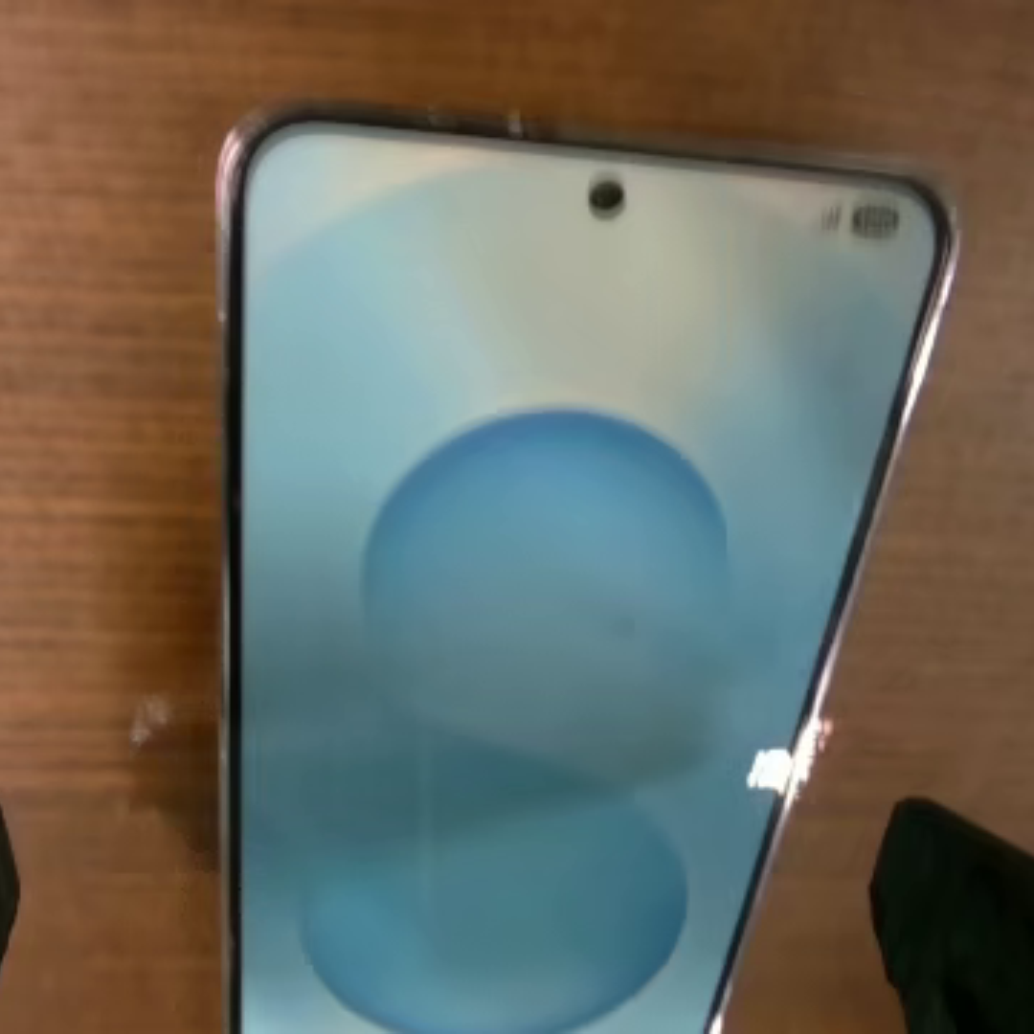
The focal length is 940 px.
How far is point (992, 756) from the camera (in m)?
0.13
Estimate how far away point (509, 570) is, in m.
0.10
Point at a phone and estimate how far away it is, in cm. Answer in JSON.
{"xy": [581, 331], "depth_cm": 9.7}
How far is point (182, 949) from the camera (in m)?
0.13
